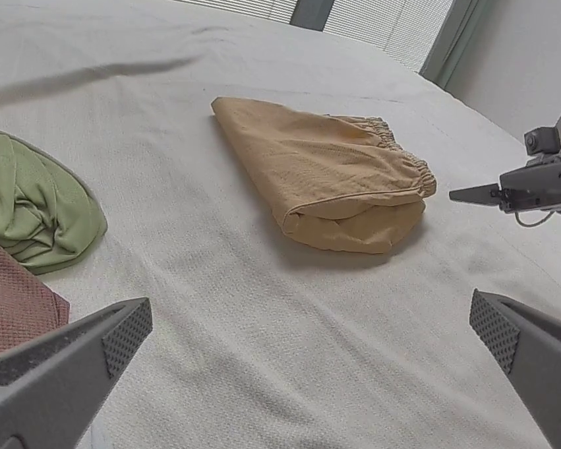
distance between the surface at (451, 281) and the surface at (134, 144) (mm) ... 384
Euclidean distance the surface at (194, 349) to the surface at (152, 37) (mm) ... 621
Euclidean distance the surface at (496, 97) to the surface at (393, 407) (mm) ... 2083
